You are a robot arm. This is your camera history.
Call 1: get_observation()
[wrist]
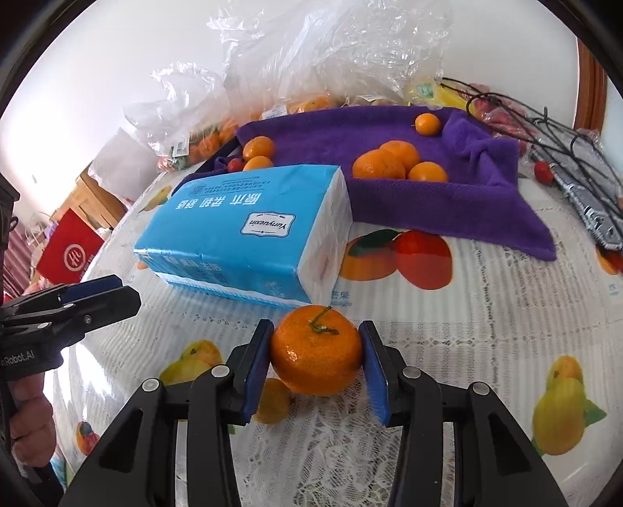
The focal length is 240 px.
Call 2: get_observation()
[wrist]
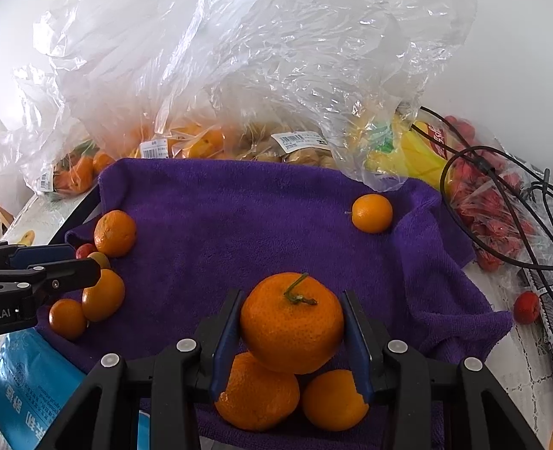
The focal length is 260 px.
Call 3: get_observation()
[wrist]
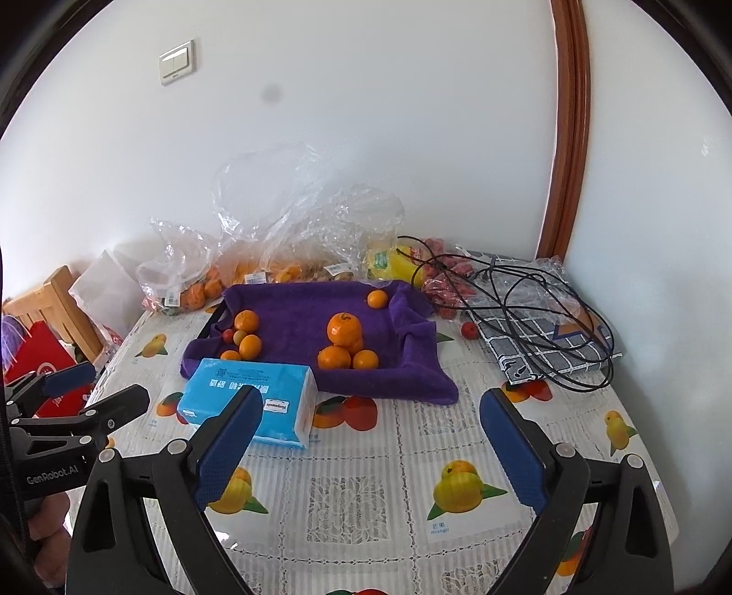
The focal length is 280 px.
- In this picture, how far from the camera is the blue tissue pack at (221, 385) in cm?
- About 28.3 cm.
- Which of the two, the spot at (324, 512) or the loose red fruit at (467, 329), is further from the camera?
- The loose red fruit at (467, 329).
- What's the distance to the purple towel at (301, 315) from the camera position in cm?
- About 47.5 cm.
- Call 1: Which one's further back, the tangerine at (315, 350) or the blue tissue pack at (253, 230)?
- The blue tissue pack.
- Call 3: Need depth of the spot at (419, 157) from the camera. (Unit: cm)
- About 48.8 cm.
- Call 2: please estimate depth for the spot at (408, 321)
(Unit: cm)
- About 14.3 cm.
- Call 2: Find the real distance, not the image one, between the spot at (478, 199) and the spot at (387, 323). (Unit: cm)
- About 14.3 cm.
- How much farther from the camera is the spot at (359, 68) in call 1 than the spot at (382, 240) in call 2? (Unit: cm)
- 3.9 cm.
